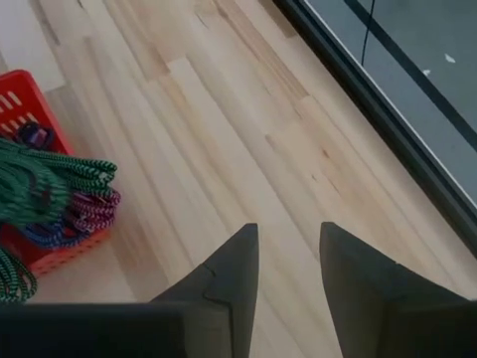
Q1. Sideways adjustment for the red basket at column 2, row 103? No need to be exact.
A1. About 22 centimetres left.

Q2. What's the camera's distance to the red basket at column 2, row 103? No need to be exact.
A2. That's 26 centimetres.

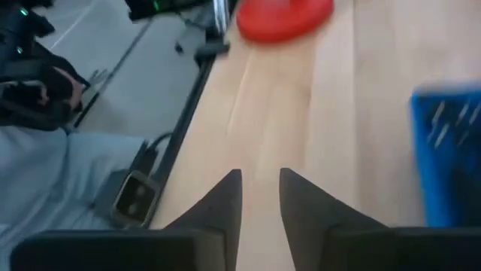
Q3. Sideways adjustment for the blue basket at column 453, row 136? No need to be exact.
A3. About 14 centimetres right.

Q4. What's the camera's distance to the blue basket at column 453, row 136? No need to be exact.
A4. That's 17 centimetres.

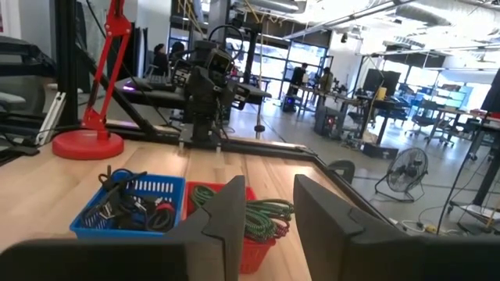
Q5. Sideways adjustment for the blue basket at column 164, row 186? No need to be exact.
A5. About 15 centimetres left.

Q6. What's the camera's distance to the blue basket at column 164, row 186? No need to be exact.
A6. That's 42 centimetres.

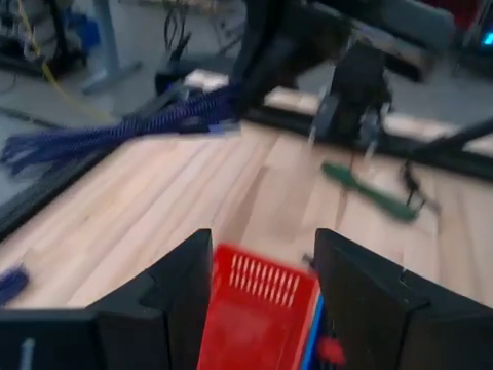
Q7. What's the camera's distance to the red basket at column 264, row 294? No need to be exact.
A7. That's 37 centimetres.

